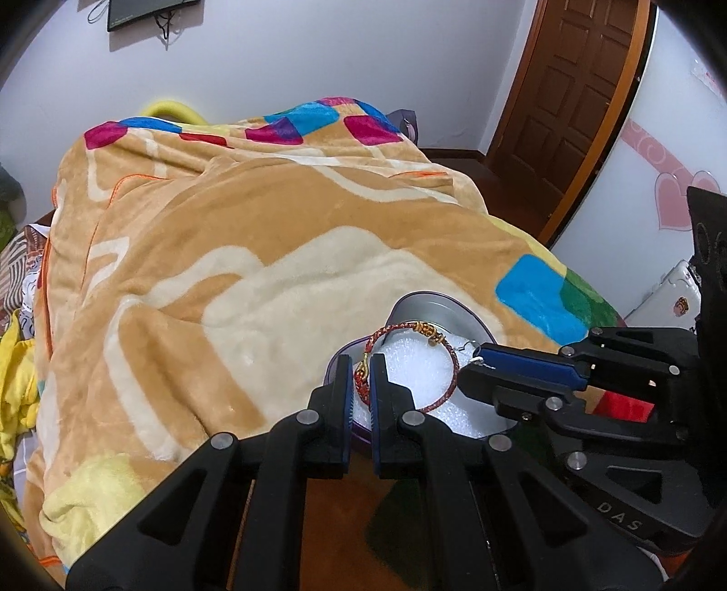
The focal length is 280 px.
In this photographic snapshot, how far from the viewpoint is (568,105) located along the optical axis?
1.05 metres

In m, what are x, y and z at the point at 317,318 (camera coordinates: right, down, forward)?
(-0.031, 0.017, 0.184)

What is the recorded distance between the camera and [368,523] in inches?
4.01

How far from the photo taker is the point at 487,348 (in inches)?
4.90

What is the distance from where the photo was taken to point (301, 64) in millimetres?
916

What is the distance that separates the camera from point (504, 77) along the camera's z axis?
1343 millimetres

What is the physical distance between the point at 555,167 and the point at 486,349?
1.86m

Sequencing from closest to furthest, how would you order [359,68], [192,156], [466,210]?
1. [466,210]
2. [192,156]
3. [359,68]

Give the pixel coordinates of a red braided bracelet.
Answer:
[452, 378]

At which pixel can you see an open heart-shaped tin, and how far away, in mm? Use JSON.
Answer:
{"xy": [436, 303], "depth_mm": 168}

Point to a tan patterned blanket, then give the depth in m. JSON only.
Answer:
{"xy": [255, 237], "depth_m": 0.202}

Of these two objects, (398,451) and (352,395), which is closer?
(398,451)

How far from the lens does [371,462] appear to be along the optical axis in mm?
127

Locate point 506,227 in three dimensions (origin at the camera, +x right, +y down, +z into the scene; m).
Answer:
(0.167, -0.077, 0.290)

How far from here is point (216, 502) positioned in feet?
0.14

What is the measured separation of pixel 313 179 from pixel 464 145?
1992 millimetres

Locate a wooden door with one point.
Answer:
(573, 91)

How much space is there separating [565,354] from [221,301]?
206mm

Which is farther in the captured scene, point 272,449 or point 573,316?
point 573,316

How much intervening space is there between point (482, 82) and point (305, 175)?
1.90 meters

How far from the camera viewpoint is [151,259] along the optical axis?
7.13 inches
